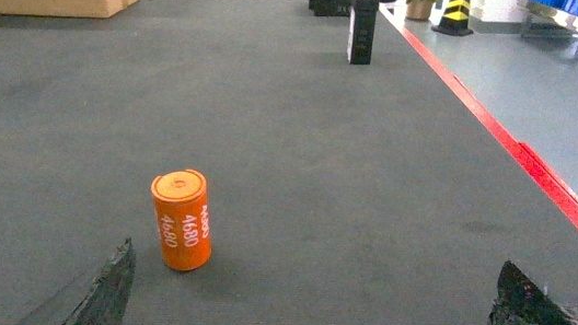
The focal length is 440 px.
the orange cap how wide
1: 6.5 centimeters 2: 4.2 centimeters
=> 2
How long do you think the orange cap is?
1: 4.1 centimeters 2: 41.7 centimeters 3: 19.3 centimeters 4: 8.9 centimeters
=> 4
